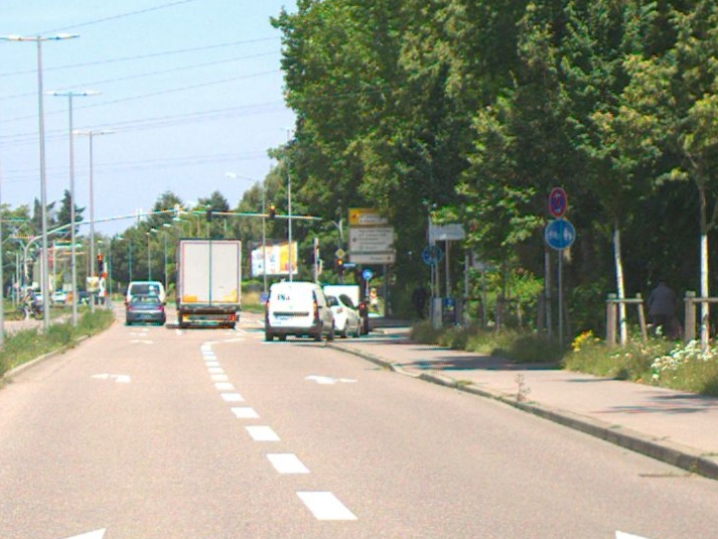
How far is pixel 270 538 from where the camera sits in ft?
67.0

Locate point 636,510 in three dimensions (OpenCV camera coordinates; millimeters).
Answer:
(1911, 1642, 23812)

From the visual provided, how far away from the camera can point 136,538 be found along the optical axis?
20301 millimetres

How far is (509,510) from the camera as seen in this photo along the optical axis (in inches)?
928

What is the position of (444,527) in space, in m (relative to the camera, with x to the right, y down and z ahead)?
(0.53, 1.59, 21.46)

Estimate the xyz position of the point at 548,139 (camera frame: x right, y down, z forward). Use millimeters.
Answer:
(3847, -2616, 70510)

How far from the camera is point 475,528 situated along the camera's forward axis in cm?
2167

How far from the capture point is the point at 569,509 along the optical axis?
939 inches

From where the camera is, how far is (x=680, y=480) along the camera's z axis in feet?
90.6

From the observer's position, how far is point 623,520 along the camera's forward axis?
22473mm

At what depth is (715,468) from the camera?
29.3m

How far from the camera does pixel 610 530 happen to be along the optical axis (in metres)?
21.6
